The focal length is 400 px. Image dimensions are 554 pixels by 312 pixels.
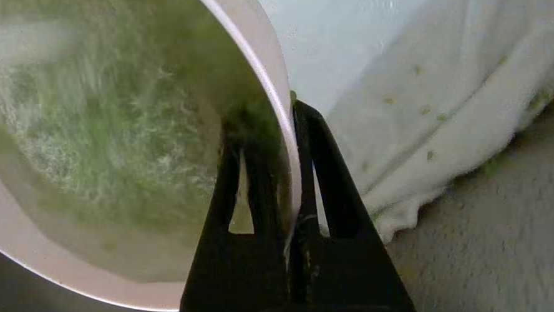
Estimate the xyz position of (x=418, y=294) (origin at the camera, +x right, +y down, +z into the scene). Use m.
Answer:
(0.099, 0.097, 0.300)

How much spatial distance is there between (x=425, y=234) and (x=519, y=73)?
136 millimetres

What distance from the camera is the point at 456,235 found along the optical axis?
0.993 feet

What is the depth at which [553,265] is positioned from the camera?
0.748 ft

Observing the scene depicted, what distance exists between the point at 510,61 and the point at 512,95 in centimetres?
2.6

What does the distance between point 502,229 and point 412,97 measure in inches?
4.13

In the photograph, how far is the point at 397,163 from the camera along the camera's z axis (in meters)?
0.329

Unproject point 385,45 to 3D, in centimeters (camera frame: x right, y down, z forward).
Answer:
(7.7, -7.9, 28.9)

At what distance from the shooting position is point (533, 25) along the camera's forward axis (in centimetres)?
26.6

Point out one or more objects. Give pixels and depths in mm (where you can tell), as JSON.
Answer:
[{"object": "chopped green herbs", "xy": [106, 141]}, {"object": "crumpled white cloth", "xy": [431, 60], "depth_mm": 287}]

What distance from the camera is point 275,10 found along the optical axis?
29.0 cm

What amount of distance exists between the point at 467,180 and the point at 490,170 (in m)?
0.020

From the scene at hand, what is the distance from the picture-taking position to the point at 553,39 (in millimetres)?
271

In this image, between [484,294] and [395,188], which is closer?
[484,294]

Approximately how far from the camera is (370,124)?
1.047 feet

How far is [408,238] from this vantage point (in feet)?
1.134
